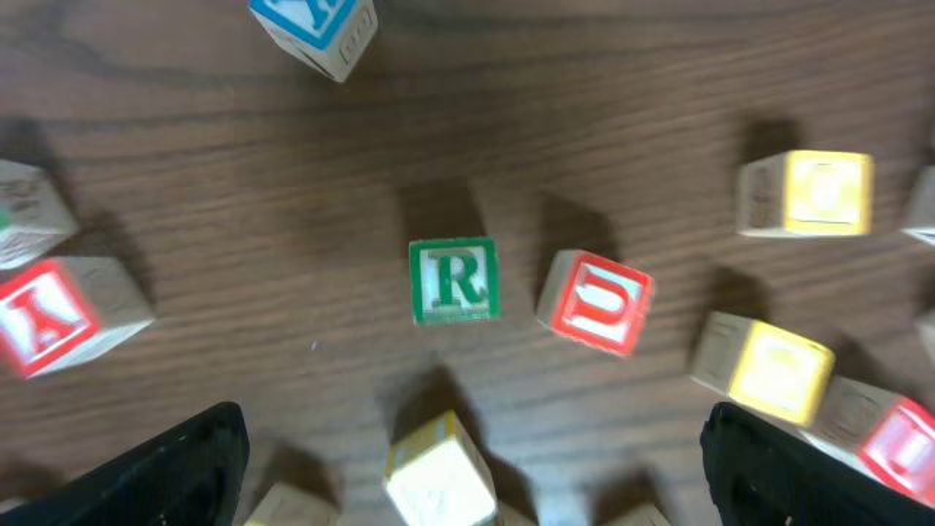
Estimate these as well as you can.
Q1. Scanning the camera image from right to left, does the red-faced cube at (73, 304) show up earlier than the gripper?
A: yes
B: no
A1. B

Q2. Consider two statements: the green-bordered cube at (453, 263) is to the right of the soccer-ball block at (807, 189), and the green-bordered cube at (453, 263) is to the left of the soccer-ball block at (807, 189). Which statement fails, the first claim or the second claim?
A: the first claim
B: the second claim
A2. A

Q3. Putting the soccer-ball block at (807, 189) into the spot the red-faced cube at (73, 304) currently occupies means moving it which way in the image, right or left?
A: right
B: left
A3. B

